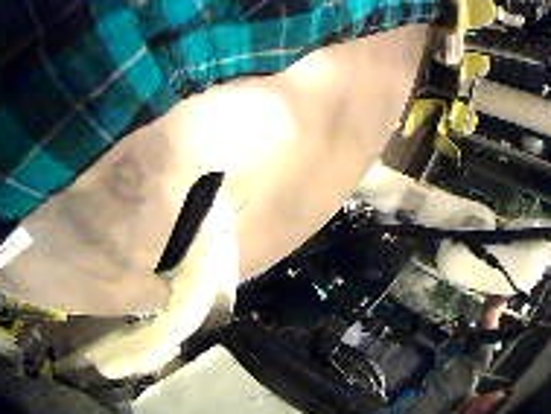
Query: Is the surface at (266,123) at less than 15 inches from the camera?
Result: Yes
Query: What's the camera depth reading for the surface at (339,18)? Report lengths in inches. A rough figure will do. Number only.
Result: 5
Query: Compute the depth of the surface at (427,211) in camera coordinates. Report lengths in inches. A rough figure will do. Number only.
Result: 15
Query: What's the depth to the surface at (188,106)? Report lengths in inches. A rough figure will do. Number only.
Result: 5
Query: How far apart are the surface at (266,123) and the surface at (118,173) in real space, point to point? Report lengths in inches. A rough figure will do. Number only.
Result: 5
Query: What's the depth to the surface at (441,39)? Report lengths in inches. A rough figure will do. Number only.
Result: 84
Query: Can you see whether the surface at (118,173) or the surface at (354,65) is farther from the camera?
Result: surface at (354,65)
